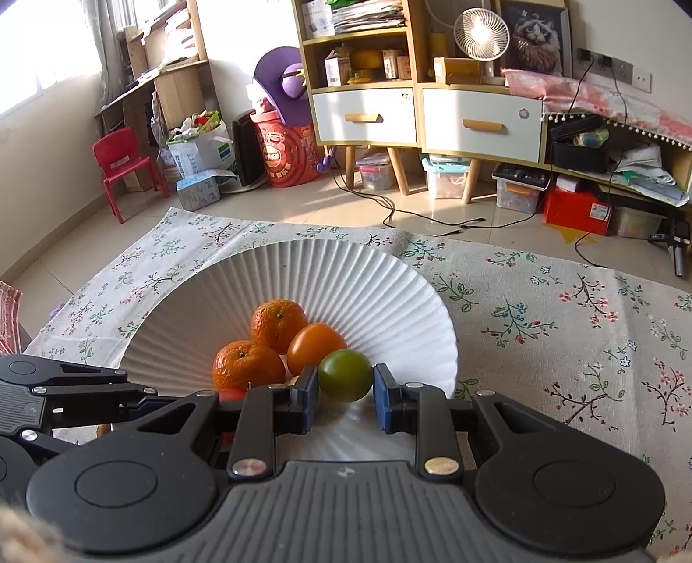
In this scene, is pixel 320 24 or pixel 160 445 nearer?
pixel 160 445

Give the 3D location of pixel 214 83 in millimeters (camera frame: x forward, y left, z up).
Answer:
(1424, 705, 1078)

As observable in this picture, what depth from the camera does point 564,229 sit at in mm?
850

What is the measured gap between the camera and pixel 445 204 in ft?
3.422

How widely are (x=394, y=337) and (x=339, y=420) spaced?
57mm

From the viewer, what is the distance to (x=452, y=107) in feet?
2.681

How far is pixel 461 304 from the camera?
230 mm

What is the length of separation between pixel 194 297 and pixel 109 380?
102 mm

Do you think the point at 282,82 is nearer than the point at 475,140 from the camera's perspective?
No

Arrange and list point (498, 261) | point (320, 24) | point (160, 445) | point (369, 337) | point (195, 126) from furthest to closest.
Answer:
1. point (195, 126)
2. point (320, 24)
3. point (498, 261)
4. point (369, 337)
5. point (160, 445)

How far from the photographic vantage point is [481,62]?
0.796 metres

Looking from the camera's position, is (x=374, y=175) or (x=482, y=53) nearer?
(x=482, y=53)

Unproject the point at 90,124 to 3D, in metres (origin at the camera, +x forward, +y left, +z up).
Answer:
(1.580, 1.811, 1.150)

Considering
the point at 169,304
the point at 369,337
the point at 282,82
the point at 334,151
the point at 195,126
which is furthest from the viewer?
the point at 195,126

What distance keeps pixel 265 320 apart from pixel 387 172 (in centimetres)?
102.8

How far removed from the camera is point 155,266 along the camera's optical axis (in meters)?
0.345

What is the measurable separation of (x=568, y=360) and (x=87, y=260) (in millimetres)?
1722

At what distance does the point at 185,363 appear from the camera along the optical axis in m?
0.196

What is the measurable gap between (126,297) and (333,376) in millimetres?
288

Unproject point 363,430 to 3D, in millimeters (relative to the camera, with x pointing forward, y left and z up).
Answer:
(145, -8, -71)

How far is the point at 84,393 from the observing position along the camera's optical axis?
0.354ft

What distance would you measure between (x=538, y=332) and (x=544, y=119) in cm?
81.8

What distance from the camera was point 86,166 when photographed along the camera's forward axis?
5.460 ft
